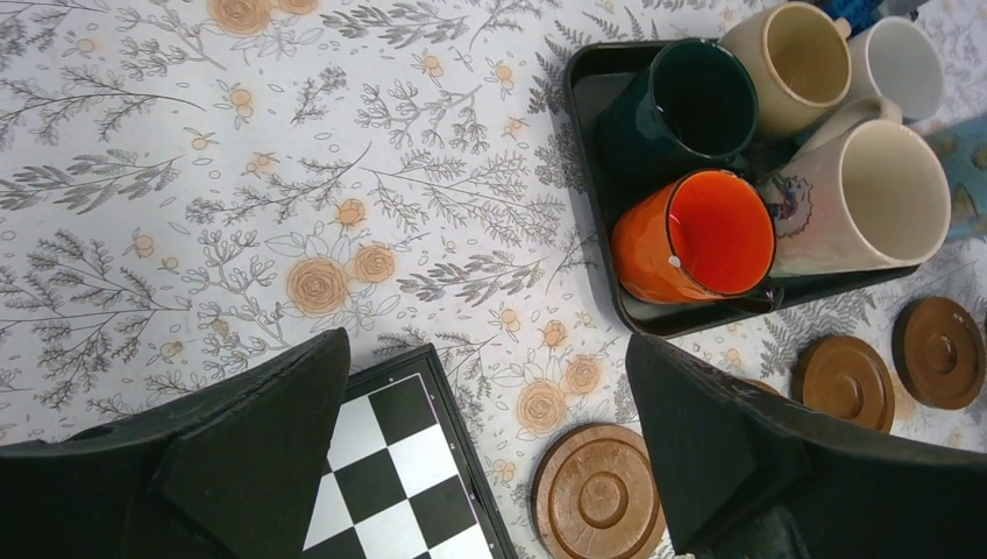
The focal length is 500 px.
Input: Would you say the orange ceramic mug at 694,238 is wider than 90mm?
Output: yes
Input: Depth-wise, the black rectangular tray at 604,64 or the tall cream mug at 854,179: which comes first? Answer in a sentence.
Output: Measured from the camera, the closer of the black rectangular tray at 604,64 and the tall cream mug at 854,179 is the tall cream mug.
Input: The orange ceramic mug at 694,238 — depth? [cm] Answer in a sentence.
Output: Seen from the camera, the orange ceramic mug at 694,238 lies at a depth of 40.4cm.
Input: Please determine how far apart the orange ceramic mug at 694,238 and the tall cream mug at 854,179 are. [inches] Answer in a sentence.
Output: The distance of the orange ceramic mug at 694,238 from the tall cream mug at 854,179 is about 4.4in.
